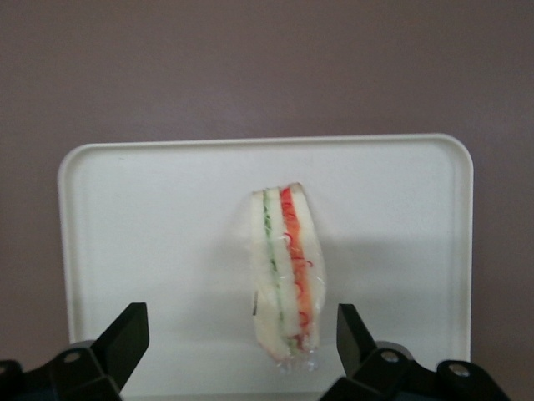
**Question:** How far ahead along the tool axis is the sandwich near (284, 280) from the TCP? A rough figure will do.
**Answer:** 0.08 meters

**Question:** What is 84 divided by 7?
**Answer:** 84 divided by 7 is 12.

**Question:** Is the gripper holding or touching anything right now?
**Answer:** No, nothing.

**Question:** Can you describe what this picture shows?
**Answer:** A wrapped sandwich wedge with red and green fillings lies on a white tray on a brownish surface, with two black gripper fingers at the bottom of the view.

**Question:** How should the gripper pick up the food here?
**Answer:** Close gently on its sides and lift slowly so the soft bread isn't squashed.

